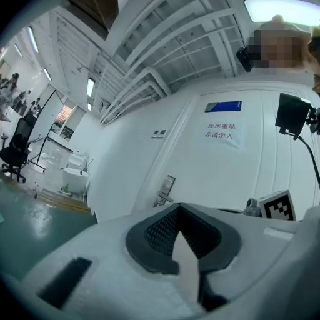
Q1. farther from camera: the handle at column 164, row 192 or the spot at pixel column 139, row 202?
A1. The spot at pixel column 139, row 202.

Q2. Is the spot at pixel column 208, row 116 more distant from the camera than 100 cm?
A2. No.

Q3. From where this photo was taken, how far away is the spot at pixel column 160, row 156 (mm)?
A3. 776 mm.

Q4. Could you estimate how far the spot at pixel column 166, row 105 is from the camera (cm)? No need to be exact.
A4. 121 cm.

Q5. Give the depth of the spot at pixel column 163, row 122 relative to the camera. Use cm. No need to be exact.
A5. 104 cm.

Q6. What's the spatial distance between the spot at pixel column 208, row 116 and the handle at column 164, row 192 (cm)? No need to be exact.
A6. 67 cm.

